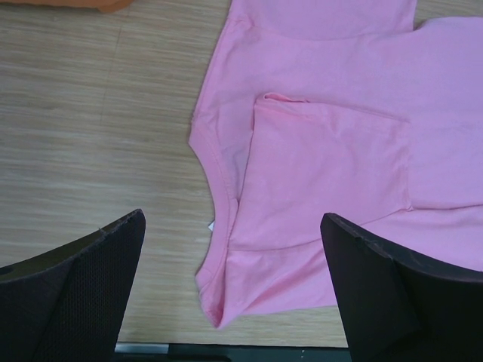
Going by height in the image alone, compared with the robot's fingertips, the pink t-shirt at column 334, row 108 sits higher.
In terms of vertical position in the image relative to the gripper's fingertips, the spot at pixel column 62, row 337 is further down.
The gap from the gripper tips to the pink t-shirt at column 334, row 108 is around 23.2 cm.
